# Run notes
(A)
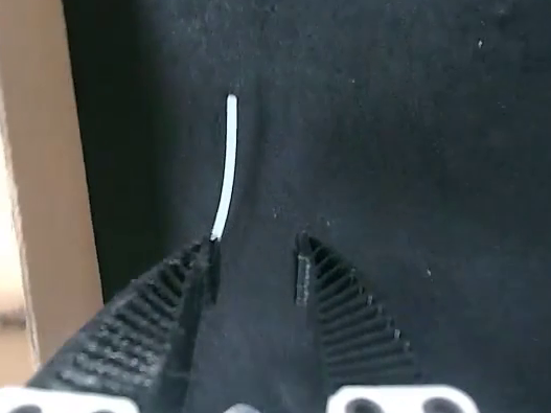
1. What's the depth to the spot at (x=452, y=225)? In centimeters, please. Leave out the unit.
16.6
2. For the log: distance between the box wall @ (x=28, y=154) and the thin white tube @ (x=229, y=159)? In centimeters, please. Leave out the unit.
6.4
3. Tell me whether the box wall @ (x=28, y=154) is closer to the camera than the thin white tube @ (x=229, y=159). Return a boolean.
true
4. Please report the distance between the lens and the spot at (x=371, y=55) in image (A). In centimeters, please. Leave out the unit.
15.9
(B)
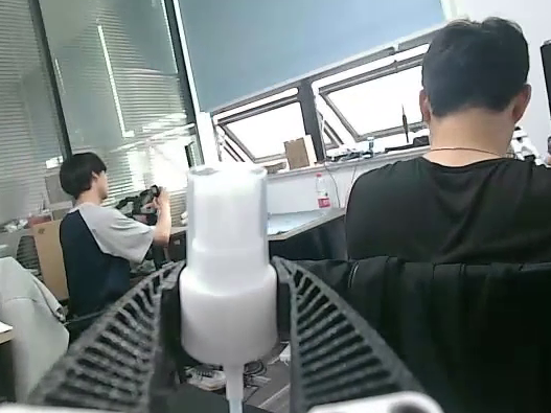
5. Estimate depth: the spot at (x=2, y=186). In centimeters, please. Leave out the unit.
290.1
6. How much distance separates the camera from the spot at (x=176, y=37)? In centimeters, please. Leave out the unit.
375.6
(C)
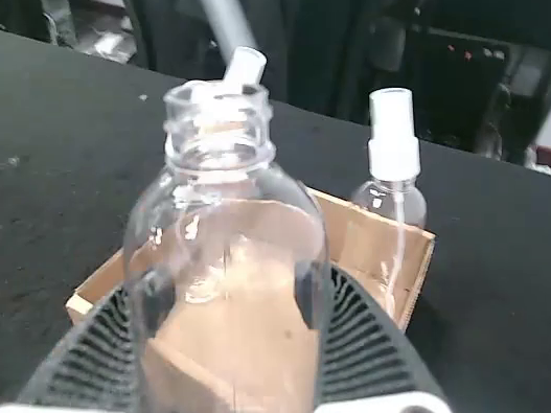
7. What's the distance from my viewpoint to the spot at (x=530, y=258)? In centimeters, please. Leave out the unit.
37.9
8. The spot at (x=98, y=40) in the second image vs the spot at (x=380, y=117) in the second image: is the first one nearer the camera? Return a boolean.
false
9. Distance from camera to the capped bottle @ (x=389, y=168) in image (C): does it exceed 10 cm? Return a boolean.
true
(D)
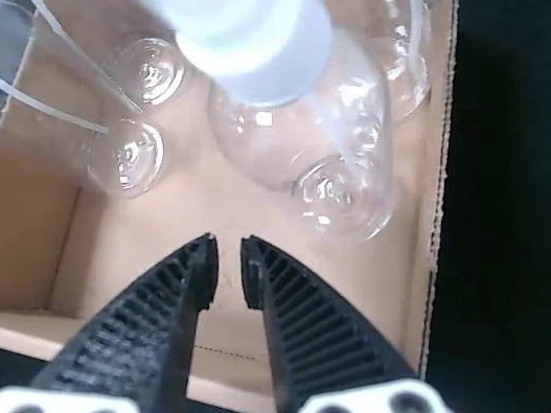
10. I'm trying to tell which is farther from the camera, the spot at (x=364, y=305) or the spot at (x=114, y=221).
spot at (x=114, y=221)
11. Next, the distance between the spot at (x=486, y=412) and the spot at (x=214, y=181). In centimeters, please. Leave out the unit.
12.6
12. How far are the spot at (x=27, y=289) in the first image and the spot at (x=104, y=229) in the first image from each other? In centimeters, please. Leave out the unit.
4.7
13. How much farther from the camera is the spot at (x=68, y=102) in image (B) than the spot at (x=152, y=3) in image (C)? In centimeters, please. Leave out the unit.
254.0
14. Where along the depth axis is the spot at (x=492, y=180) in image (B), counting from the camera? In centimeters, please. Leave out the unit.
66.3
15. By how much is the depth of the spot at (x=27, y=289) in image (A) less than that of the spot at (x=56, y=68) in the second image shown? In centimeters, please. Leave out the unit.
305.6
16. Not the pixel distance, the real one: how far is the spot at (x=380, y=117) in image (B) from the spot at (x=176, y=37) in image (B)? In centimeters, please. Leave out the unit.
186.7
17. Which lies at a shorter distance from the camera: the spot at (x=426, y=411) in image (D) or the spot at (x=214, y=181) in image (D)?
spot at (x=426, y=411) in image (D)
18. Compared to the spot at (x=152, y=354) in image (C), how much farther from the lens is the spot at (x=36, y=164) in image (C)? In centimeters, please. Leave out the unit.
32.8
